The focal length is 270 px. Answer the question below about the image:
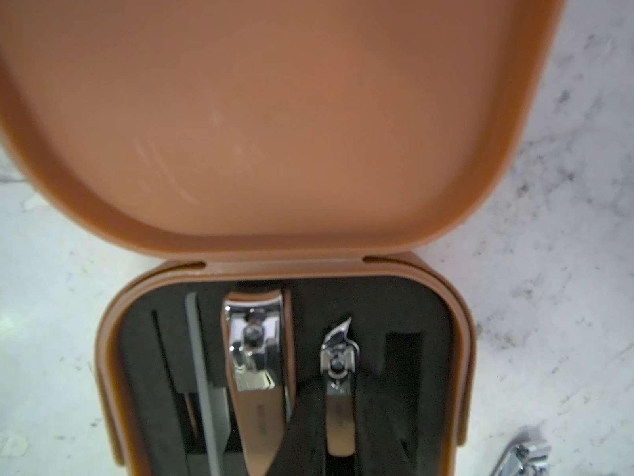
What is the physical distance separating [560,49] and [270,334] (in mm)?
110

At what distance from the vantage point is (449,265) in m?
0.09

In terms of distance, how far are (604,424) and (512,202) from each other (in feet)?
0.34

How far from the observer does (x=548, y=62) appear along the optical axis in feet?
0.23

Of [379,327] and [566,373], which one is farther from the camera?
[566,373]

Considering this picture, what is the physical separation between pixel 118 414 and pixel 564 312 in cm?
14.8

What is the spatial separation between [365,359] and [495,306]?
0.05 m

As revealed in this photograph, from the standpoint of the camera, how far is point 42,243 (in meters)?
0.09

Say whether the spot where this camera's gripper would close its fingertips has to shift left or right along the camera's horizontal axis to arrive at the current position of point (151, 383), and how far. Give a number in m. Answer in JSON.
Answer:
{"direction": "left", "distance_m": 0.054}

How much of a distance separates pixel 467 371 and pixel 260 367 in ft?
0.20

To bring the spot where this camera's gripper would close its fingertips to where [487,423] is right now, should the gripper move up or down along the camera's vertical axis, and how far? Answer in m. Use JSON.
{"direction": "down", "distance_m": 0.021}

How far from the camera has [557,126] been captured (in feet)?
0.25

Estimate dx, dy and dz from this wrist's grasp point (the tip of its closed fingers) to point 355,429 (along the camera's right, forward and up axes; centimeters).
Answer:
(0.3, -2.2, 0.0)

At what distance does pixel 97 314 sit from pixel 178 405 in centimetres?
3.9

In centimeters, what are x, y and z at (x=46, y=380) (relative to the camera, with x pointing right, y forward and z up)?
(-9.2, 9.9, -4.5)

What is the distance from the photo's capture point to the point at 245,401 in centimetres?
7.4

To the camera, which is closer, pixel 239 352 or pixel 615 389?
pixel 239 352

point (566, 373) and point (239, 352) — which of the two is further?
point (566, 373)

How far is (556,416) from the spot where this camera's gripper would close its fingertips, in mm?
94

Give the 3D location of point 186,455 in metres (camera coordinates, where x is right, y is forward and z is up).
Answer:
(-0.040, 0.088, -0.063)

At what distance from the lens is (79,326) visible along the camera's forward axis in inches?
3.67

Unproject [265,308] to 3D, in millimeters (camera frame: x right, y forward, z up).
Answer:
(-13, 69, -16)

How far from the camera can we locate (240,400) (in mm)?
74

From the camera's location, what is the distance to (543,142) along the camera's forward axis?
77 millimetres

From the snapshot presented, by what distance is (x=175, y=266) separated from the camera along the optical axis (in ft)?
0.24
